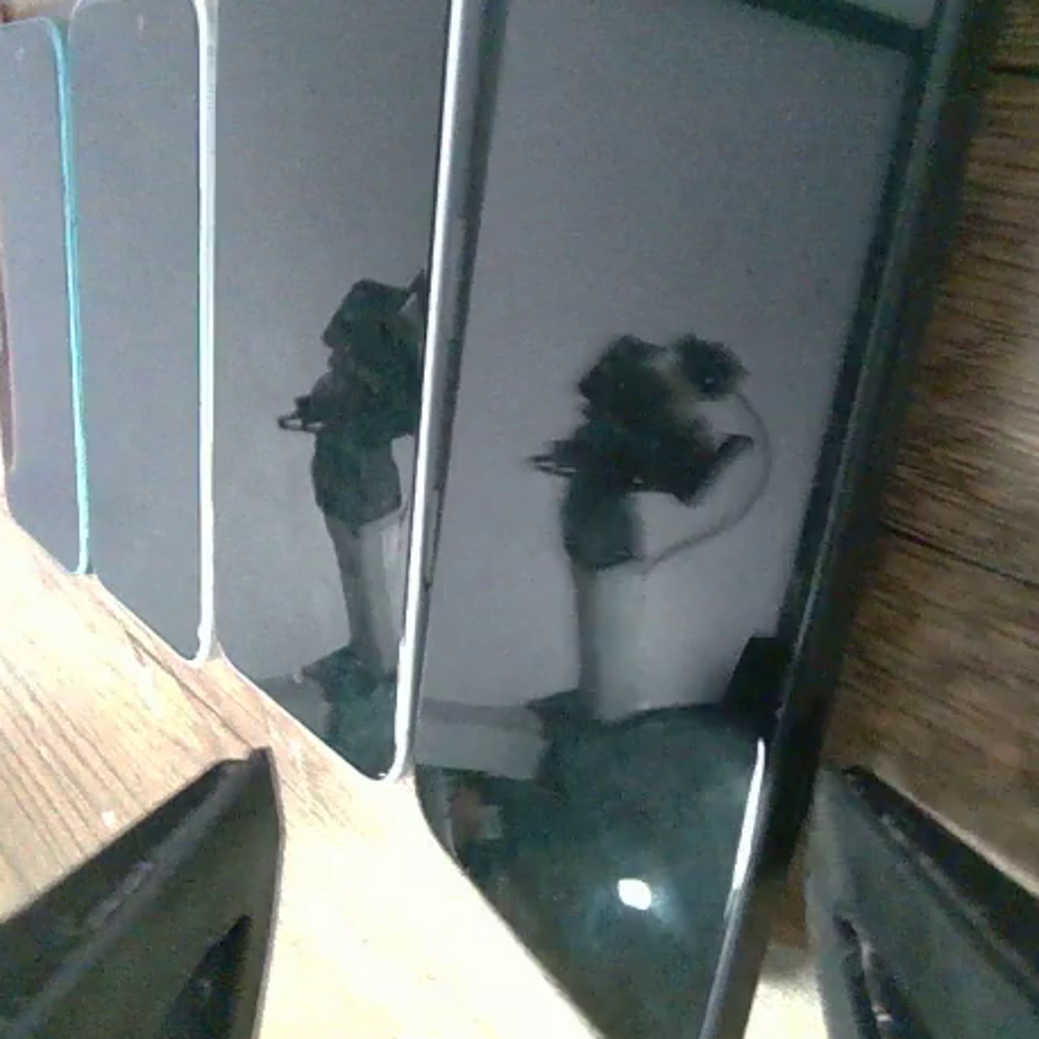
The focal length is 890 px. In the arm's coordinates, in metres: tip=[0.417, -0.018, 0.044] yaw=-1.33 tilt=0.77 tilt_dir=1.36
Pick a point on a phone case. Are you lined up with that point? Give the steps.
Phone case: pixel (19, 57)
Spot straight below the gripper: (658, 767)
Offset right in the image ≈ -0.207 m
Offset up in the image ≈ 0.133 m
Image right, in the arm's axes = (cos(yaw), sin(yaw)) = (cos(-1.33), sin(-1.33)) = (0.238, -0.971)
Image up, in the arm's axes = (-sin(yaw), cos(yaw)) = (0.971, 0.238)
Move = offset right * image right + offset up * image up = -0.207 * (0.238, -0.971) + 0.133 * (0.971, 0.238) = (0.080, 0.233) m
Target = tip + move = (0.417, -0.018) + (0.080, 0.233) = (0.497, 0.215) m
Distance to move = sqrt(0.080^2 + 0.233^2) = 0.246 m
Lined up (within 0.02 m)? 0.246 >= 0.02, so no
